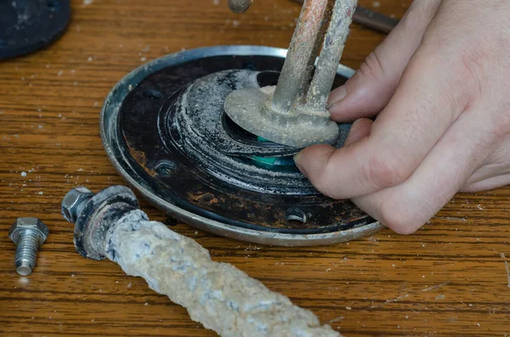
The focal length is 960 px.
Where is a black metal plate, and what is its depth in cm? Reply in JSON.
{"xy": [203, 185], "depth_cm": 36.6}
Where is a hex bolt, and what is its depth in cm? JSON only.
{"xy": [27, 242], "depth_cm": 34.2}
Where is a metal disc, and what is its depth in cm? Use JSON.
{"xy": [205, 178], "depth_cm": 36.9}
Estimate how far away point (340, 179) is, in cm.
35.4
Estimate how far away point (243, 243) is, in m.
0.361
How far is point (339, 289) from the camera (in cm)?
34.5
